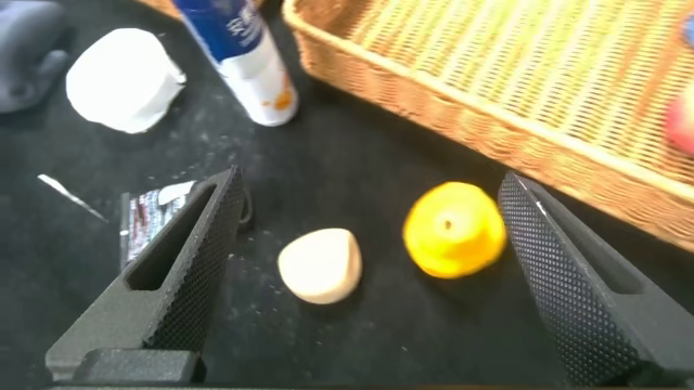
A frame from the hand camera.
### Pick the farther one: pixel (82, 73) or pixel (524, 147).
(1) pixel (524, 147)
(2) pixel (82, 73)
(2) pixel (82, 73)

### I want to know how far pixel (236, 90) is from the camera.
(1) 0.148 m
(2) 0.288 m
(2) 0.288 m

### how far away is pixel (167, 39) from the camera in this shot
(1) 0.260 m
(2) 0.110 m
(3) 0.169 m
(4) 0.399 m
(4) 0.399 m

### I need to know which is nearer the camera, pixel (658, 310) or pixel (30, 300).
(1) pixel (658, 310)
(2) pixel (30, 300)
(1) pixel (658, 310)

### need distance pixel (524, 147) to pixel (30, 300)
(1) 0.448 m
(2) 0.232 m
(1) 0.448 m

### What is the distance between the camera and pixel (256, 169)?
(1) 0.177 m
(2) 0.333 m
(2) 0.333 m

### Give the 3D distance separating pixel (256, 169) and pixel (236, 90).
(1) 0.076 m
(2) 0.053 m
(1) 0.076 m

